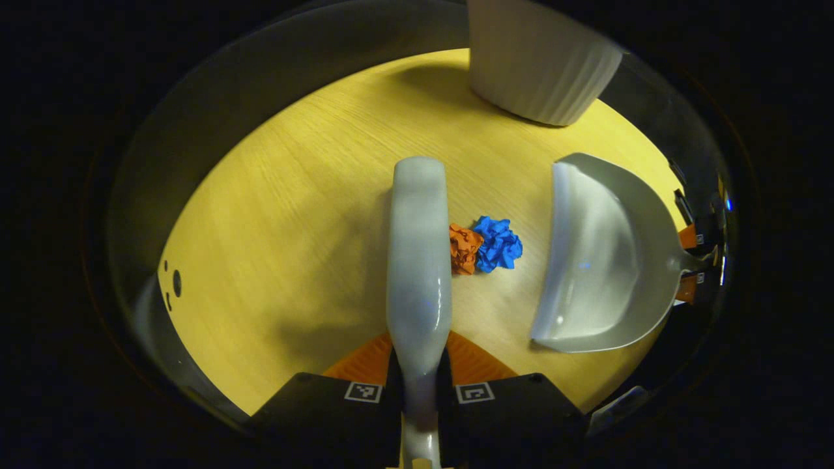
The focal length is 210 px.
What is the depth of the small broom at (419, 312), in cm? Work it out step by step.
True span ≈ 3.5 cm
Edge pixels: (386, 312), (451, 312)
Span in pixels = 451 - 386 = 65 px
Distance from the camera = focal length * true span / span in pixels = 210 * 3.5 / 65 = 11.3 cm
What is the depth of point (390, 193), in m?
0.173
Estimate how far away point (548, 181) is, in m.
0.174
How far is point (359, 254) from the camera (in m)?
0.163
